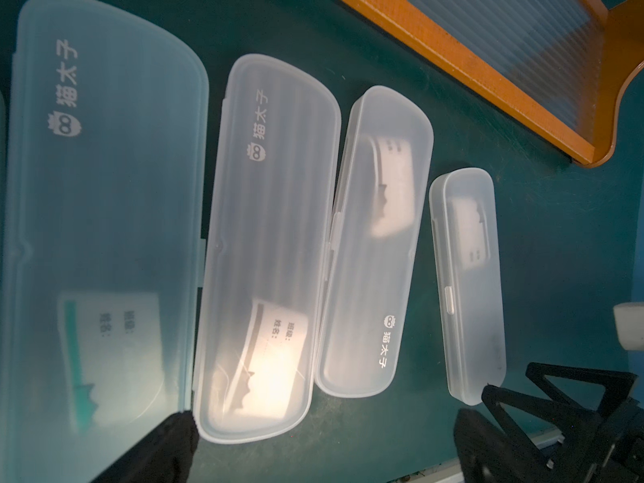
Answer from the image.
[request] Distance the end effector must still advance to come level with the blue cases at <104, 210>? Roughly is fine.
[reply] 2 in.
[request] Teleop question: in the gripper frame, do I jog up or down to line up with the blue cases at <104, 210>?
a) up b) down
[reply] a) up
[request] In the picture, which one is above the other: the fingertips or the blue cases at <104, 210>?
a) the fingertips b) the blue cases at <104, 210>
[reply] b) the blue cases at <104, 210>
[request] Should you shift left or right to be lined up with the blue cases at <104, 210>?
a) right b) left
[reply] b) left
